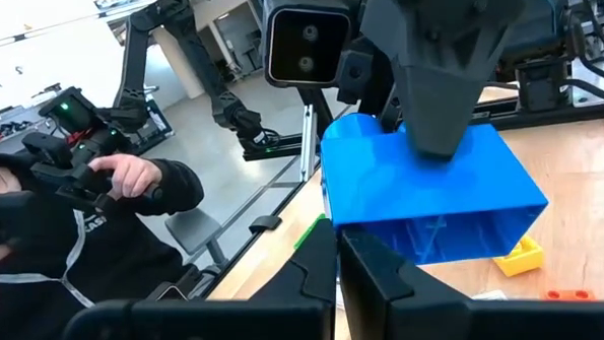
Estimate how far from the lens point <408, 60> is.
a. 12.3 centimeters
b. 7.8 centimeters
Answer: a
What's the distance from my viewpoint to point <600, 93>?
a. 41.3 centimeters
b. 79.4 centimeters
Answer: a
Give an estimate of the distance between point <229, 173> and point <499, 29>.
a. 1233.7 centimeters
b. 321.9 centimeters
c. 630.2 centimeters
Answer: b
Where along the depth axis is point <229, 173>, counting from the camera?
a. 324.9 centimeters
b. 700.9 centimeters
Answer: a
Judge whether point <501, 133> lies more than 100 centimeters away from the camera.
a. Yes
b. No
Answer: b
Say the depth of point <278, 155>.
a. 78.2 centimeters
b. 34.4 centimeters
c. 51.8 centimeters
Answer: a
